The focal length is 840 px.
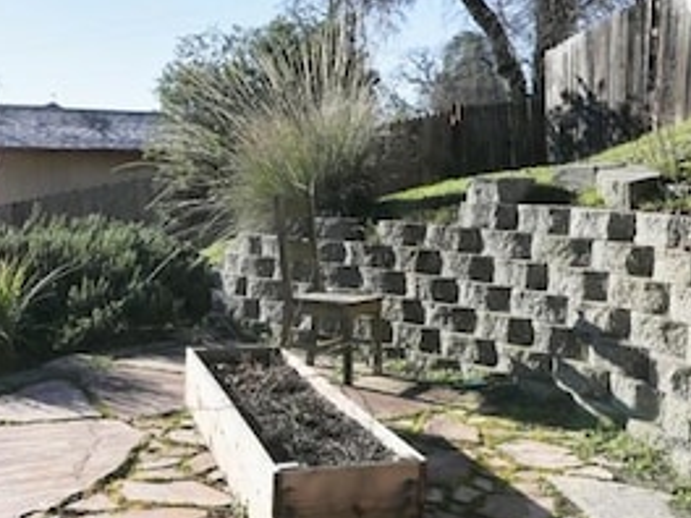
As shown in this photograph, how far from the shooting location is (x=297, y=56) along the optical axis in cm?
612

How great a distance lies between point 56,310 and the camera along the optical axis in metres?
4.46

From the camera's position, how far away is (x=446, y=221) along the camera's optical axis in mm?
4761

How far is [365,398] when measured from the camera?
12.4 feet

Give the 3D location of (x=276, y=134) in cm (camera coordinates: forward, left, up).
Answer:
(507, 44, 75)

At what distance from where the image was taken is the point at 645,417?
3368 mm

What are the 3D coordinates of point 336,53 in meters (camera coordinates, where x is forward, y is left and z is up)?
(5.95, 0.10, 1.43)

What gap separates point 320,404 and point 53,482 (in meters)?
0.94

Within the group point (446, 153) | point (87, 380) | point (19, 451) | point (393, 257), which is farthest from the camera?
point (446, 153)

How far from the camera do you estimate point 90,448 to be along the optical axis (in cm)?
294

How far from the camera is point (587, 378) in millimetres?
3705

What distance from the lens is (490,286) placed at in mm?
4158

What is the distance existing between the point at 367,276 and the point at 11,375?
1.98 metres

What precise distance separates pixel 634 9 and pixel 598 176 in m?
3.20

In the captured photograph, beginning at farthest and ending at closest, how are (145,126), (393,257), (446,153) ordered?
(145,126), (446,153), (393,257)

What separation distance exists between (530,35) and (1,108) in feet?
31.6

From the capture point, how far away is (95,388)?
147 inches

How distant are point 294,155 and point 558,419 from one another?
217cm

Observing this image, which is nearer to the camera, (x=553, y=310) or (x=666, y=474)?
(x=666, y=474)

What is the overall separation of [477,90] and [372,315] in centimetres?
1144

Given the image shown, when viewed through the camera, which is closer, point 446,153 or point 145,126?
point 446,153

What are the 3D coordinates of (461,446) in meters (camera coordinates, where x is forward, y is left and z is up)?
(3.21, -0.39, -0.68)

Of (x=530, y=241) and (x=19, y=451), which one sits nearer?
(x=19, y=451)
